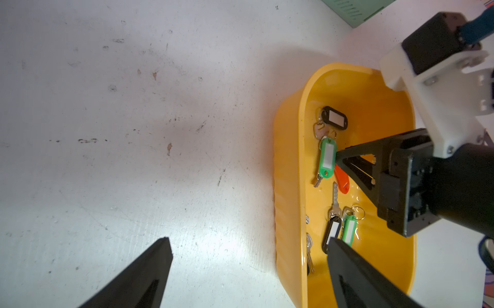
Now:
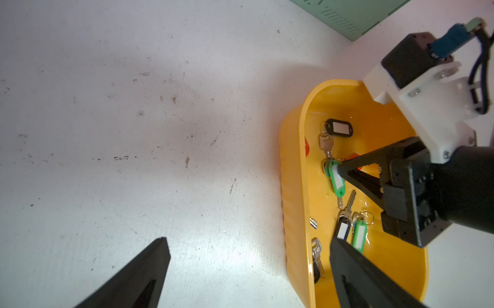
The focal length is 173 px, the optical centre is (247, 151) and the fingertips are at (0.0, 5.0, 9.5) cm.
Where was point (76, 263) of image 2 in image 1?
[28, 265]
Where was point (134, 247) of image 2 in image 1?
[103, 245]
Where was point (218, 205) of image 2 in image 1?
[204, 198]
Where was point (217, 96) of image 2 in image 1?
[206, 75]
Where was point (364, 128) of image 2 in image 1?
[359, 121]
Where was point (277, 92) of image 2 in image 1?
[273, 75]
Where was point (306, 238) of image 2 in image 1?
[301, 235]
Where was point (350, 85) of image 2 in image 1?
[354, 71]
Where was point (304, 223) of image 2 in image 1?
[299, 219]
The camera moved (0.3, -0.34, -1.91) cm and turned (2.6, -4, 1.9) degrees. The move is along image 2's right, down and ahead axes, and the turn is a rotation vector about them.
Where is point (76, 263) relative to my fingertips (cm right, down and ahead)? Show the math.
Match in image 1: (28, 265)
Lens distortion: small
Corrected for the turn = (28, 265) rotated by (-2.6, 4, -1.9) degrees = (55, 274)
Parallax in x = 55 - 76 = -21 px
Pixels from centre = 55 - 247 = -192 px
Depth = (focal length * move right - pixels from centre * move ahead) / parallax = (173 * 0.3 - (-192) * (-1.91)) / (-21) = (51.9 - 366.72) / (-21) = -314.82 / (-21) = 15.0 cm
Right of the camera ~ -15.0 cm
Down from the camera ~ 9.2 cm
From the fingertips = (right, down, depth) - fingertips = (-15.0, 9.2, 15.0) - (0.0, 5.0, 9.5) = (-15.0, 4.2, 5.5) cm
Between the fingers? no
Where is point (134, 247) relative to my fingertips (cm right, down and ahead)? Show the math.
Match in image 1: (103, 245)
Lens distortion: small
Corrected for the turn = (103, 245) rotated by (-2.6, 4, -1.9) degrees = (122, 255)
Parallax in x = 122 - 134 = -12 px
Pixels from centre = 122 - 247 = -125 px
Depth = (focal length * move right - pixels from centre * move ahead) / parallax = (173 * 0.3 - (-125) * (-1.91)) / (-12) = (51.9 - 238.75) / (-12) = -186.85 / (-12) = 15.6 cm
Right of the camera ~ -10.3 cm
Down from the camera ~ 8.1 cm
From the fingertips = (right, down, depth) - fingertips = (-10.3, 8.1, 15.6) - (0.0, 5.0, 9.5) = (-10.3, 3.1, 6.1) cm
Between the fingers? no
